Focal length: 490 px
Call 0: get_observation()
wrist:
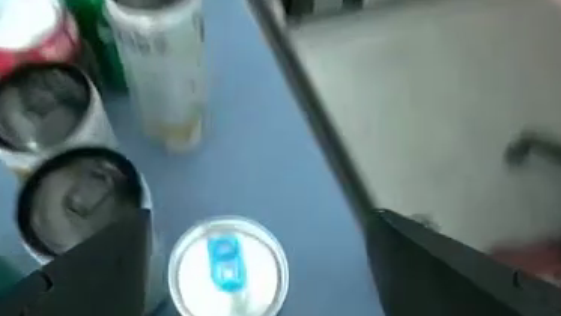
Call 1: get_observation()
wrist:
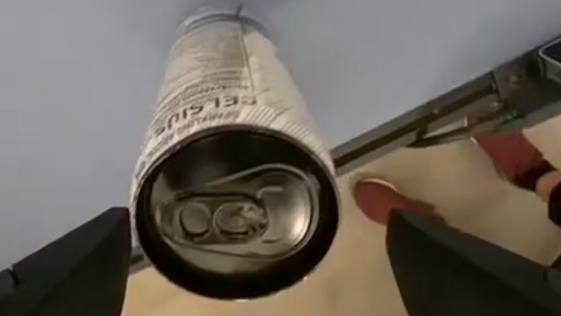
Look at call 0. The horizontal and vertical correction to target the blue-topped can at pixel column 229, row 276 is 0 cm left and 7 cm down.
